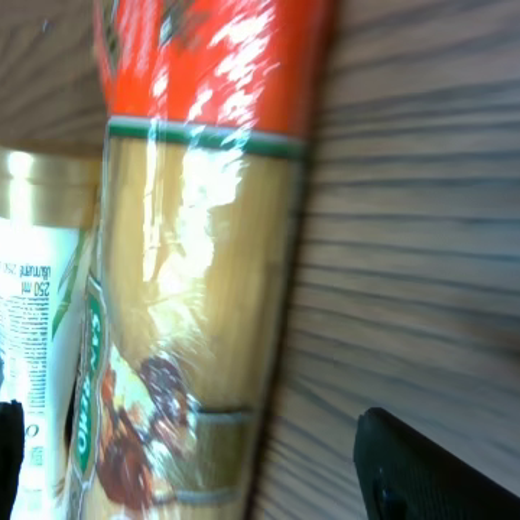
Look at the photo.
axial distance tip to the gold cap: 9 cm.
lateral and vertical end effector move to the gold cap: 5 cm to the left / 3 cm up.
